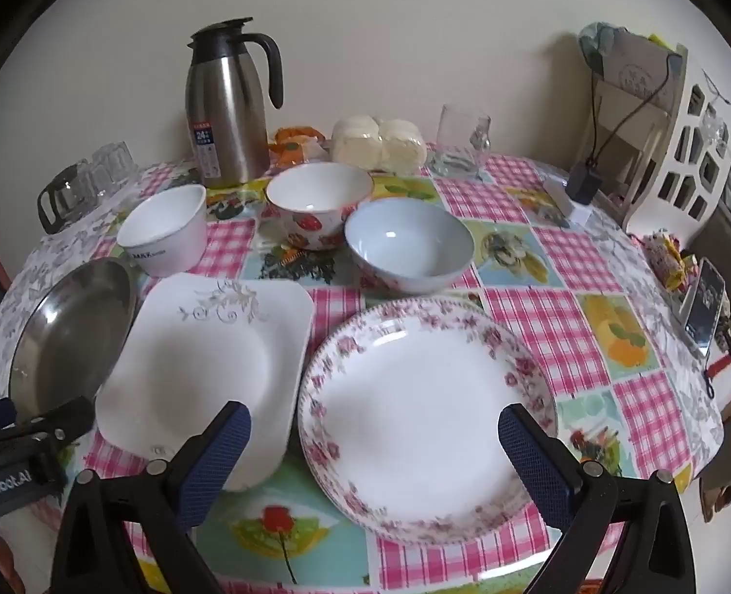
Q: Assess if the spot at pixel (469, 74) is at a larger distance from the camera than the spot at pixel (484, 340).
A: yes
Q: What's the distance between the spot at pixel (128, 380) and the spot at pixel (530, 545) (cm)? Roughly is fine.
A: 33 cm
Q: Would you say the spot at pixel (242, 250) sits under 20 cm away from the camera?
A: no
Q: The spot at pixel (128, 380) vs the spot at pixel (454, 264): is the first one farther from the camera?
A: no
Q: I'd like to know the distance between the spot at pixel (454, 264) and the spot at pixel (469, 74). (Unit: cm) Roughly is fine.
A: 50 cm
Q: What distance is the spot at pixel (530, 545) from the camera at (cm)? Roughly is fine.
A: 14 cm
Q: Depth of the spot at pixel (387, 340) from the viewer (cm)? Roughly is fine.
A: 24 cm
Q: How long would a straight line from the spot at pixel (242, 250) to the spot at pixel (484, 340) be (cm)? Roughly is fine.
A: 27 cm
